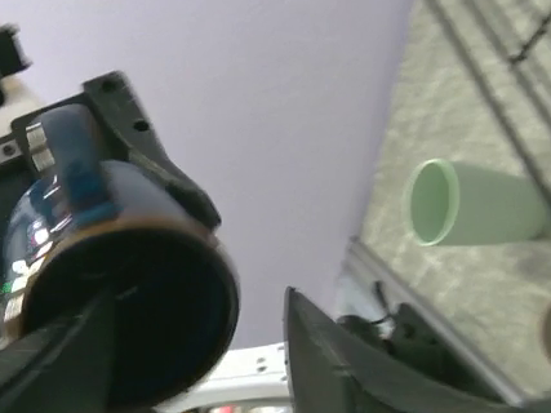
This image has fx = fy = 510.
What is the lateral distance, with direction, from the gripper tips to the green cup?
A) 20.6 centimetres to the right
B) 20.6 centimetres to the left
A
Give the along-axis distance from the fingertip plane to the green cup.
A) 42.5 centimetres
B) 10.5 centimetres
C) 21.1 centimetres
C
